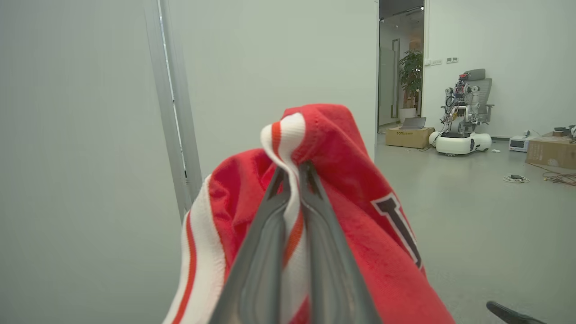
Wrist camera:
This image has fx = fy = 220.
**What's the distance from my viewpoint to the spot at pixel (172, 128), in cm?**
52.8

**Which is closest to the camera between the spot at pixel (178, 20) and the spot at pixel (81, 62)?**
spot at pixel (81, 62)

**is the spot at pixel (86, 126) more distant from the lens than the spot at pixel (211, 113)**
no

